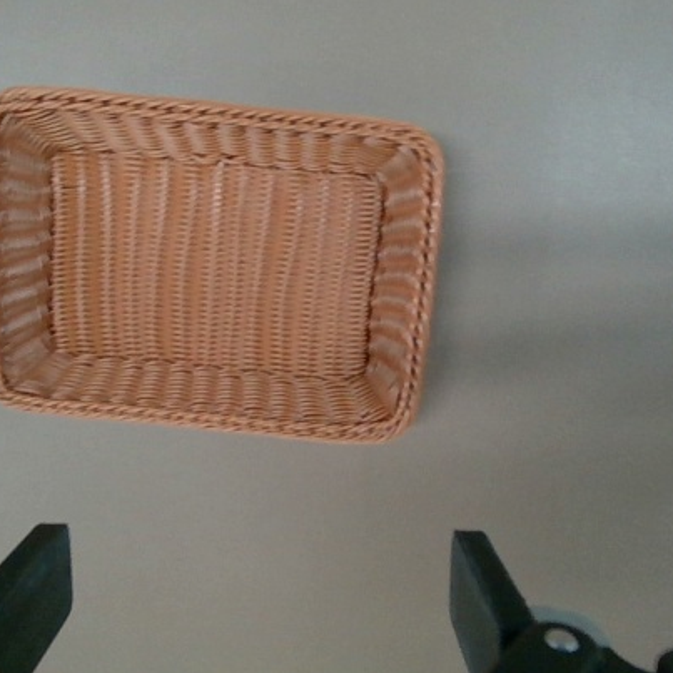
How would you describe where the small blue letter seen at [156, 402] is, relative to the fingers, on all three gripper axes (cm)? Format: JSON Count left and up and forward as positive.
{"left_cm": null, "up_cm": null, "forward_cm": null}

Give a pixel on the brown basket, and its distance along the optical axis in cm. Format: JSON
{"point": [207, 263], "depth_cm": 54.6}

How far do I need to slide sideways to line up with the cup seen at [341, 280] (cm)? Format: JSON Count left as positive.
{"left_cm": null}

